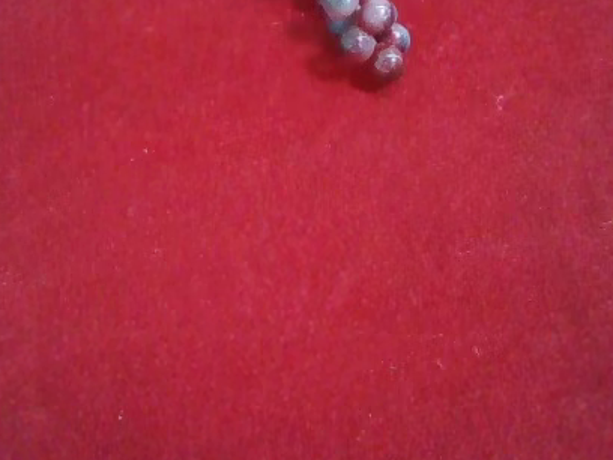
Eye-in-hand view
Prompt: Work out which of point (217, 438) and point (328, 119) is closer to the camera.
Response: Point (217, 438).

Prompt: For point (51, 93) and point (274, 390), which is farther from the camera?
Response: Point (51, 93).

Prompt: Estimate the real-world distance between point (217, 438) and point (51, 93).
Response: 20.1 centimetres.

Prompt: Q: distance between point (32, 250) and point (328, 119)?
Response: 15.6 centimetres.

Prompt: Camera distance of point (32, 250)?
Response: 41.0 centimetres.

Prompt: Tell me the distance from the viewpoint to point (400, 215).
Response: 42.6 centimetres.

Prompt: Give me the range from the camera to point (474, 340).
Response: 39.3 centimetres.

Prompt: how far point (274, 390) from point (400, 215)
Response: 10.3 centimetres.

